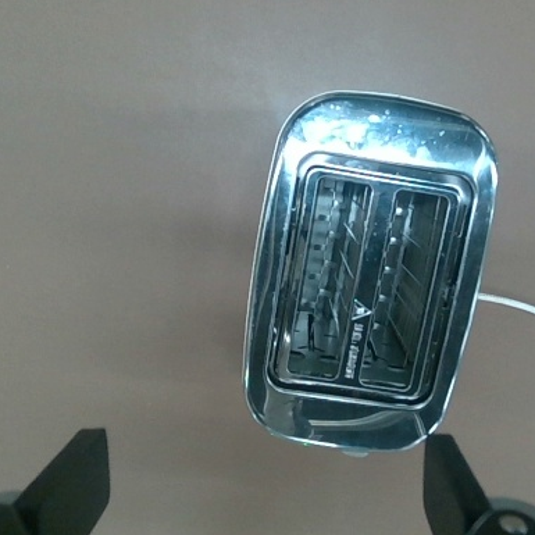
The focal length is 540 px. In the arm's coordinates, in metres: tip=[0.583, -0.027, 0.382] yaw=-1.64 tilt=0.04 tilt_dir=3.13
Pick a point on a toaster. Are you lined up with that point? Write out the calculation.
Toaster: at (368, 288)
Spot straight below the gripper: (286, 291)
Offset right in the image ≈ 0.056 m
Offset up in the image ≈ 0.001 m
Image right, in the arm's axes = (cos(yaw), sin(yaw)) = (cos(-1.64), sin(-1.64)) = (-0.069, -0.998)
Image up, in the arm's axes = (-sin(yaw), cos(yaw)) = (0.998, -0.069)
Move = offset right * image right + offset up * image up = 0.056 * (-0.069, -0.998) + 0.001 * (0.998, -0.069) = (-0.003, -0.056) m
Target = tip + move = (0.583, -0.027) + (-0.003, -0.056) = (0.580, -0.083) m
Length of the move = sqrt((-0.003)^2 + (-0.056)^2) = 0.056 m
Lined up (within 0.02 m)? 0.056 >= 0.02, so no
